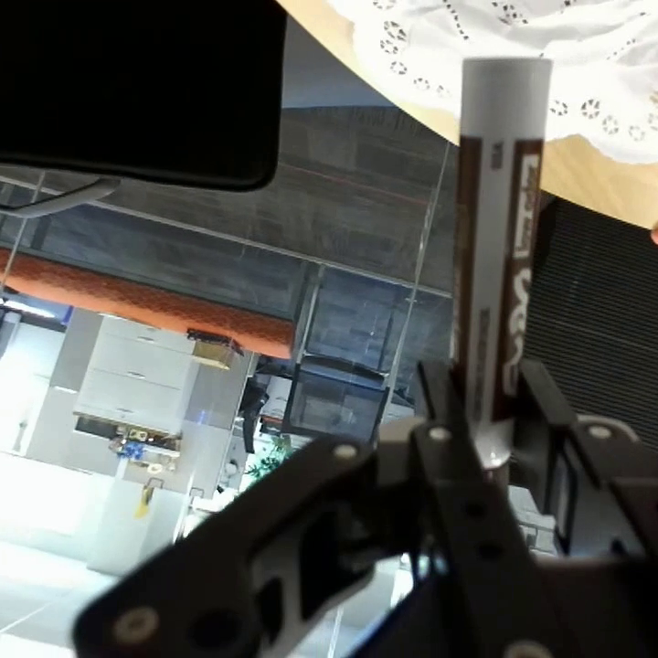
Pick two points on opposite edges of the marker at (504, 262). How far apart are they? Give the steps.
Physical size ≈ 1.6 cm
Edge pixels: (455, 260), (532, 264)
Size in pixels = sqrt((532 - 455)^2 + (264 - 260)^2) = 77 px
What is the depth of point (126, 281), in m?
4.170
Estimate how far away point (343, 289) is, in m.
4.424
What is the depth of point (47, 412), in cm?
547.1
